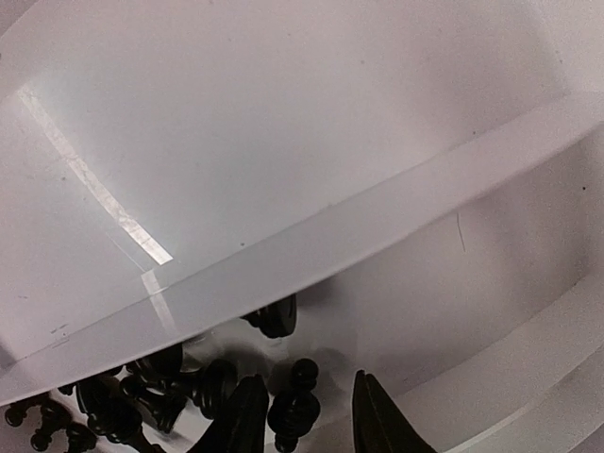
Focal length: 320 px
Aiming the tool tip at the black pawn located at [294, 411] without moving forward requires 0.4 centimeters to the left and 0.5 centimeters down.
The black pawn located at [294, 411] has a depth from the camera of 9.1 centimeters.
